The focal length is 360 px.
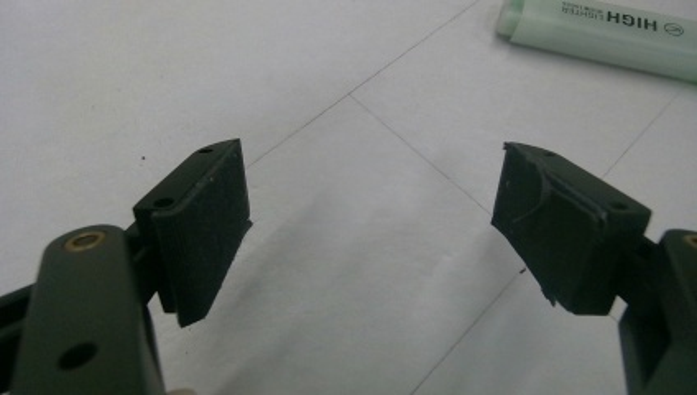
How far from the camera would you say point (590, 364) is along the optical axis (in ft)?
0.34

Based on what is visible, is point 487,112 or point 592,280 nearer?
point 592,280

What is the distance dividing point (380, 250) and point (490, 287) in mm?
37

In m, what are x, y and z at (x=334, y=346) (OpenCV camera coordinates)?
(-0.004, 0.044, 0.106)

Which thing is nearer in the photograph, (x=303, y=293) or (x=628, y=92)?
(x=303, y=293)

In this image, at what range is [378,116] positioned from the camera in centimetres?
14.4

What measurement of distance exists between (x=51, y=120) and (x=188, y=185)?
0.11m

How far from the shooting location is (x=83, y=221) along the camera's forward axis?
125 millimetres

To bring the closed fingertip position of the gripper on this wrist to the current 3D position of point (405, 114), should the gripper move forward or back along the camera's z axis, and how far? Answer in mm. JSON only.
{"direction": "forward", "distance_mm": 36}

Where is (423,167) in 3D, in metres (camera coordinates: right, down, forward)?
(0.028, -0.011, 0.133)

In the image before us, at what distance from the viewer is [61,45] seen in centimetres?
16.4

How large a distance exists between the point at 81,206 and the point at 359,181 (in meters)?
0.10

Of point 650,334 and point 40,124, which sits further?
point 40,124

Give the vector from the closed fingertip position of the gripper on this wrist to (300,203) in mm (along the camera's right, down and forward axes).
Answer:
(-22, 7, 19)

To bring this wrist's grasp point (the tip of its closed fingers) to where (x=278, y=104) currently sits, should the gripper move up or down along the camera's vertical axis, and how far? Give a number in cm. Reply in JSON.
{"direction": "up", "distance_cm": 3.4}

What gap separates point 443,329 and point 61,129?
0.16 meters

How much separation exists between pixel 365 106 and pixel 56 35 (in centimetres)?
15.1

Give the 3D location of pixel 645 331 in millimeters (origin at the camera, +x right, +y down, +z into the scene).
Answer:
(54, 24, 65)

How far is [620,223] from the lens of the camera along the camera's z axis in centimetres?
6.8

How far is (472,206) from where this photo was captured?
0.13 metres

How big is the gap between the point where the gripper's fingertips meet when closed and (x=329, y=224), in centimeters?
2.4

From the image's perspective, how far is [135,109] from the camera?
0.482ft

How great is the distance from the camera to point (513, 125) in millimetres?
140

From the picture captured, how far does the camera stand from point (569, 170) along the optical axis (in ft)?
0.27

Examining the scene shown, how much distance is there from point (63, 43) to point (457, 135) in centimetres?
18.3

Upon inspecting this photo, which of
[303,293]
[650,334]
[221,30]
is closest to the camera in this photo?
[650,334]

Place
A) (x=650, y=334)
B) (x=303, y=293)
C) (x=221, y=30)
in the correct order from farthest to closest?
(x=221, y=30) → (x=303, y=293) → (x=650, y=334)
